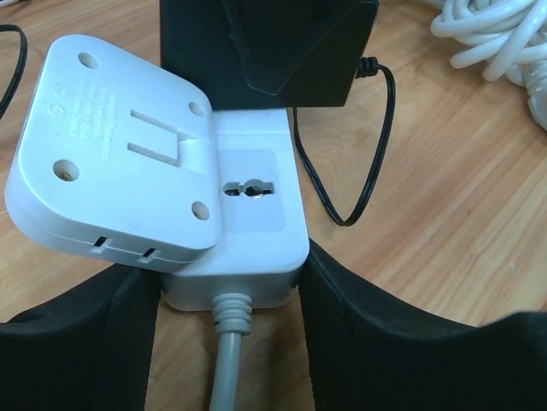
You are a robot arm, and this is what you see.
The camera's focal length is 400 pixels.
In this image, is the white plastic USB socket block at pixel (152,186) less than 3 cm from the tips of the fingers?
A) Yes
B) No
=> B
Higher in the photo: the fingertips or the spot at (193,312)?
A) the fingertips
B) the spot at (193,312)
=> A
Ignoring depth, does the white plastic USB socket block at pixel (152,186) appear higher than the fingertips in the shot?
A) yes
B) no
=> A
